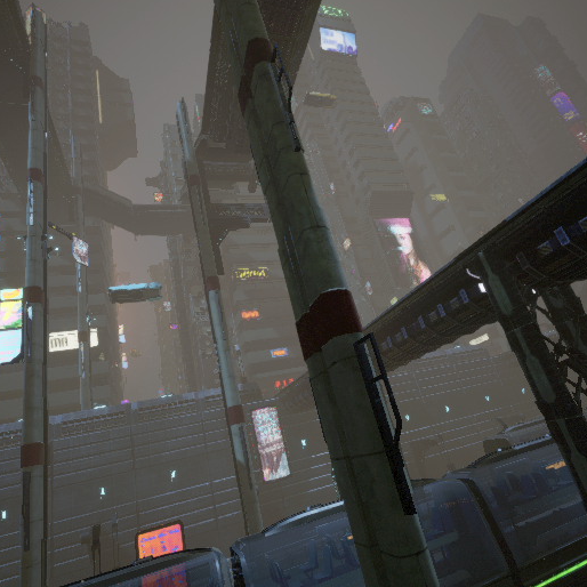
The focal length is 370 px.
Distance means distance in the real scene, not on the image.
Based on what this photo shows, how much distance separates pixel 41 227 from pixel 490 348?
8149 cm

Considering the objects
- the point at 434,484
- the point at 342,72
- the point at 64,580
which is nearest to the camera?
the point at 434,484

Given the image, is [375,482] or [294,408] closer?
[375,482]

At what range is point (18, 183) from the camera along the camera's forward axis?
41.2 meters

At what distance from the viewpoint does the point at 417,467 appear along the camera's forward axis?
121 ft

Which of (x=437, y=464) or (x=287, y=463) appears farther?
(x=437, y=464)

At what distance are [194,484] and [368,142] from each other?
214 ft

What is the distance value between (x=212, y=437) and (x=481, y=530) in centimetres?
2506

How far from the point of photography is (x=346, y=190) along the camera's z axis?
239 ft

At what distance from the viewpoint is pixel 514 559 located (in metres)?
11.2

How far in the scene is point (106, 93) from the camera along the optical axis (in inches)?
2637

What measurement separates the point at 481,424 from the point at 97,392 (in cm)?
4439

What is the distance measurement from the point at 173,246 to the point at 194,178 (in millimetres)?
27309

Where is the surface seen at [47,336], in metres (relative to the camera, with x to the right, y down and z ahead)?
(-15.11, 2.66, 21.81)

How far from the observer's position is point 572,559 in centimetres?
1190

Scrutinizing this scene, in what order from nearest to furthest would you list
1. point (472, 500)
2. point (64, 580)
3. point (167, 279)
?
point (472, 500) < point (64, 580) < point (167, 279)

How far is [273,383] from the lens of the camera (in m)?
49.3

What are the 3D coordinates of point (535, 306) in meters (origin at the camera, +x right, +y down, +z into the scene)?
(8.14, 0.48, 12.62)

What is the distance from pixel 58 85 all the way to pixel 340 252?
2090 inches

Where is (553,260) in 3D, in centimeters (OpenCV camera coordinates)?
(797, -97, 1158)

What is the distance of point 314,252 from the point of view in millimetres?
9042

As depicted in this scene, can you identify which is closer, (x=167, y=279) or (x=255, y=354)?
(x=255, y=354)

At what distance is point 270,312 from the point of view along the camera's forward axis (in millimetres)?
50627
